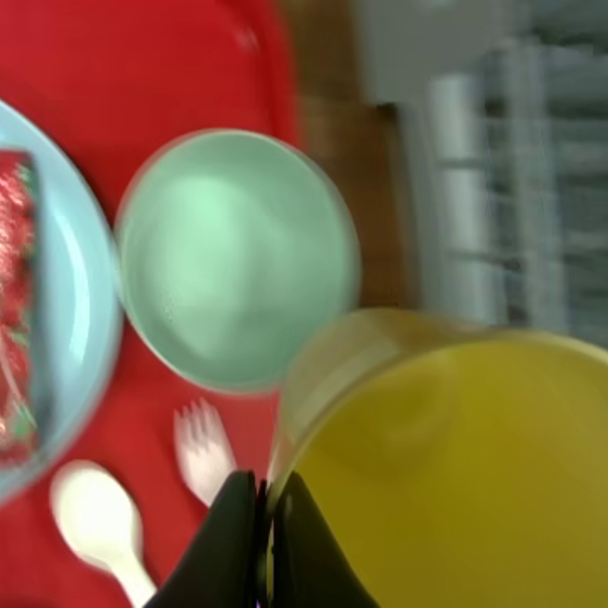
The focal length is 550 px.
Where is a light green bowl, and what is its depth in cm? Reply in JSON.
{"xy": [237, 254], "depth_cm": 29.6}
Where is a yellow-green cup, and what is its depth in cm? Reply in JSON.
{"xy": [505, 473], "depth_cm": 13.3}
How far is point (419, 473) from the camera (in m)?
0.147
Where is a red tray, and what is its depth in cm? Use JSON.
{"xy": [152, 70], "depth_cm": 27.6}
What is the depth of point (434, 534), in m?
0.135
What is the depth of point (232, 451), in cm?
29.7
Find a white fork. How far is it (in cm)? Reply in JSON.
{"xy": [205, 455], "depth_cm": 28.2}
